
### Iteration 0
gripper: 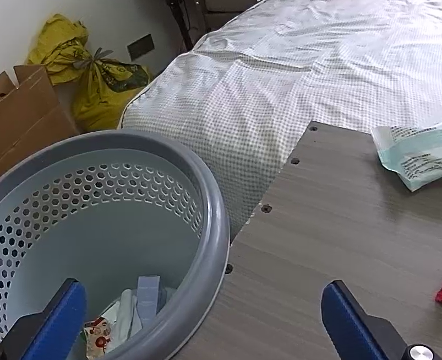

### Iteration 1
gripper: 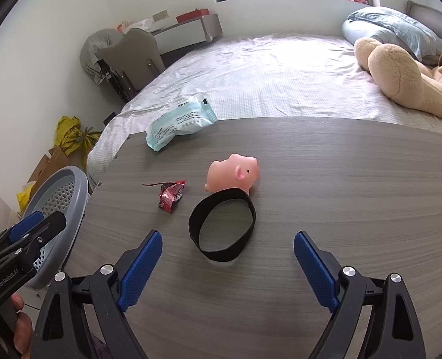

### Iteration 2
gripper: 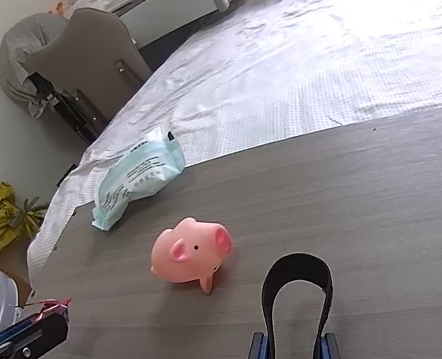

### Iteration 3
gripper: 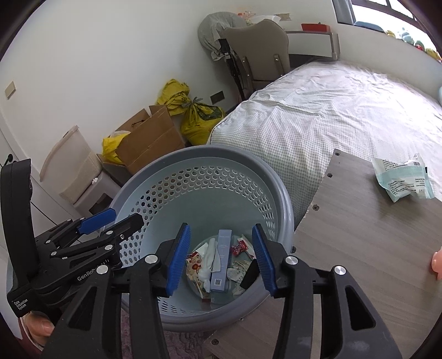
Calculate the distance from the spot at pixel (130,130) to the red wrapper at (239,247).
about 106.9 centimetres
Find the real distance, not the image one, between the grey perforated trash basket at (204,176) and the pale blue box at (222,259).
about 18.8 centimetres
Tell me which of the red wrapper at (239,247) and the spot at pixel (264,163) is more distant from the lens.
the red wrapper at (239,247)
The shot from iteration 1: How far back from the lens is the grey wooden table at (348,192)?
about 14.1 centimetres
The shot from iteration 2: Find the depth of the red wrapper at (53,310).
about 19.1 centimetres
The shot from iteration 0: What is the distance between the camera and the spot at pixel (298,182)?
about 27.2 centimetres
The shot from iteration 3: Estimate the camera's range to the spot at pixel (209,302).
about 31.2 centimetres
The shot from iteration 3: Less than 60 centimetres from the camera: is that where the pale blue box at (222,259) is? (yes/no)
yes
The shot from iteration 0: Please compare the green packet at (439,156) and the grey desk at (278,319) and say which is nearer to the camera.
the grey desk
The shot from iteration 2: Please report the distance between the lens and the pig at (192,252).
about 18.0 centimetres
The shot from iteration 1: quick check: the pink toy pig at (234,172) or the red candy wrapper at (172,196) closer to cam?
the pink toy pig
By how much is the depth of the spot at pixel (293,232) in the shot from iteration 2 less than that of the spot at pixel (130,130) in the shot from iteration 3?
83.0 centimetres
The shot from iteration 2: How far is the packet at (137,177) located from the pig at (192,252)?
about 12.9 centimetres
